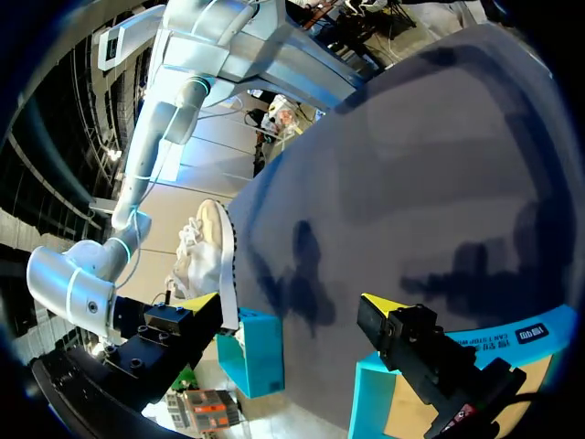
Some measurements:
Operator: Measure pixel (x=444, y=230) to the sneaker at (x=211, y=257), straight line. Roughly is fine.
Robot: About 42 centimeters, straight-line.
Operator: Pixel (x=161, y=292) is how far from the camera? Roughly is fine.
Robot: 189 centimeters or so.
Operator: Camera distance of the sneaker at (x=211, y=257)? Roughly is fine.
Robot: Looks like 33 centimeters.
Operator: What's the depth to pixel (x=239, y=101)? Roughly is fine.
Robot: It's roughly 248 centimeters from the lens.
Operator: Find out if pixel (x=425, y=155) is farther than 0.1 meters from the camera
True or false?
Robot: true
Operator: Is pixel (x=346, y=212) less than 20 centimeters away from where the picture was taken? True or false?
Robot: false
